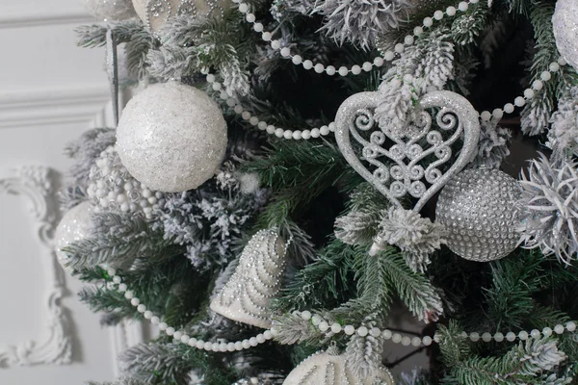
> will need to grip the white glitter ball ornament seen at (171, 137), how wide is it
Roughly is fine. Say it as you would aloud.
eight centimetres
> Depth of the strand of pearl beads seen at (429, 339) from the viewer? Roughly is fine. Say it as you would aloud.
sixty-three centimetres
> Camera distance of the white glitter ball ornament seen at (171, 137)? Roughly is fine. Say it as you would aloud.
sixty-one centimetres
